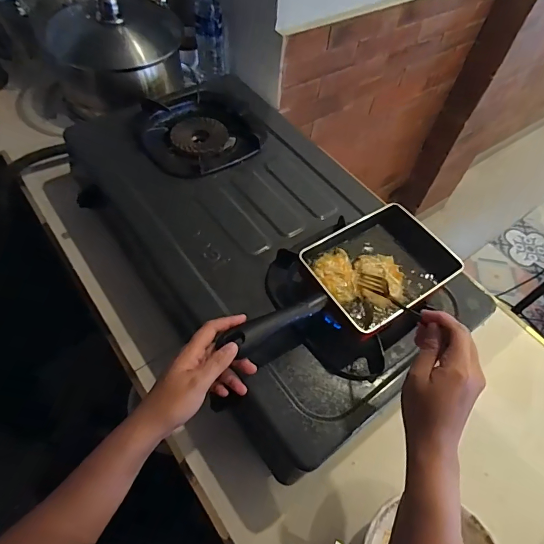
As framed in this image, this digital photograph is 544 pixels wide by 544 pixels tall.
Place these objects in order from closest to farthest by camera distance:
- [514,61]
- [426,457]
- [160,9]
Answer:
[426,457]
[160,9]
[514,61]

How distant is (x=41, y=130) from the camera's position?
88.1 centimetres

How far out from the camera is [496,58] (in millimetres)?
1316

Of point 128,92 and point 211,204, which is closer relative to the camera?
point 211,204

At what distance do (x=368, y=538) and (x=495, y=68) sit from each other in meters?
1.476

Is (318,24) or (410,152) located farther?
(410,152)

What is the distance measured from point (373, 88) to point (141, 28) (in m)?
0.669

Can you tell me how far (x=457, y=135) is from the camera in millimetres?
1544

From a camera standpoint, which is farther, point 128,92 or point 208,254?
point 128,92

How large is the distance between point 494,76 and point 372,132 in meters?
0.469

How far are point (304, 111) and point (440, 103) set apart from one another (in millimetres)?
712

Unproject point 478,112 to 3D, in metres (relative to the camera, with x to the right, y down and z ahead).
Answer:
(0.781, -0.602, 1.490)

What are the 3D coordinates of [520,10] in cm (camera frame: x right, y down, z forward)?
(75.8, -79.7, 120.2)

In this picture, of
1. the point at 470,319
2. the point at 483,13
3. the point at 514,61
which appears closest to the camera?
the point at 470,319

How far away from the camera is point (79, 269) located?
2.245ft

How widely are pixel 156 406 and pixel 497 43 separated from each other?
5.010ft

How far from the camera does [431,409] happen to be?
1.136 feet

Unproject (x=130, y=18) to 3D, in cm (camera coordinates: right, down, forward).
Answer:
(-29.1, -52.2, 81.0)

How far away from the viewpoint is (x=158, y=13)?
0.832 metres

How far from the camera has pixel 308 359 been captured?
50.0cm

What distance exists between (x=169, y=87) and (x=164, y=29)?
11.5 centimetres

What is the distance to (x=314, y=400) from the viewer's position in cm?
47.6

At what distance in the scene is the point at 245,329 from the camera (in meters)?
0.426
